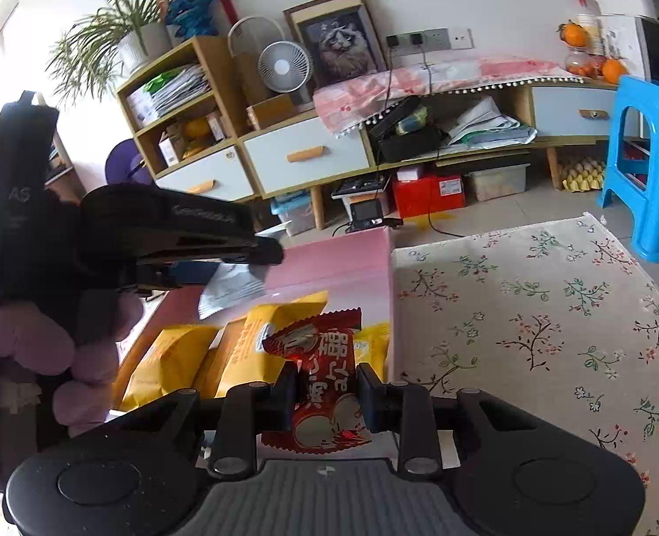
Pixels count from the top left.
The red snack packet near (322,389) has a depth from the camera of 12.0cm.
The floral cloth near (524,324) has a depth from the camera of 21.8cm.
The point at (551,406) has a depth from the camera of 15.8cm.
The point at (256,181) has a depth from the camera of 106.0cm.
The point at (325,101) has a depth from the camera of 90.1cm.
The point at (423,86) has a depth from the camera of 81.6cm.
